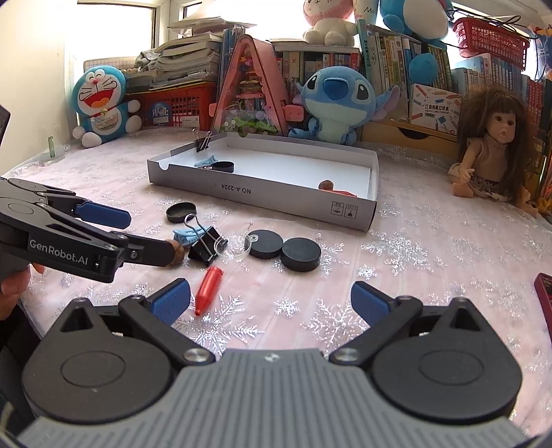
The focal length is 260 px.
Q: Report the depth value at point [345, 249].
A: 226 mm
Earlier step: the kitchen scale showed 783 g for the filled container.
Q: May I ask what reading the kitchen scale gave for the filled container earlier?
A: The scale read 783 g.
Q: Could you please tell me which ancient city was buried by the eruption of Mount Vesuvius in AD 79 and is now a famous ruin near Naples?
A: That city was Pompeii.
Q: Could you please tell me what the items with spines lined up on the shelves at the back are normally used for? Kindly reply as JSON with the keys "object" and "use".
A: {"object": "books", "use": "reading"}
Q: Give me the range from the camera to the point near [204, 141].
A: 426 mm
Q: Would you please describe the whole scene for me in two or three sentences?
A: A pale, speckled tabletop holds a shallow white tray with grey sides and a scattering of small objects, including some dark round ones. A hand holds a black device at the left, and a large black object with rounded ends fills the front. Shelved reading material, soft toys and a long-haired doll can be seen in the background.
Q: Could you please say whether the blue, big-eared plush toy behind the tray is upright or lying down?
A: The blue plush toy is upright.
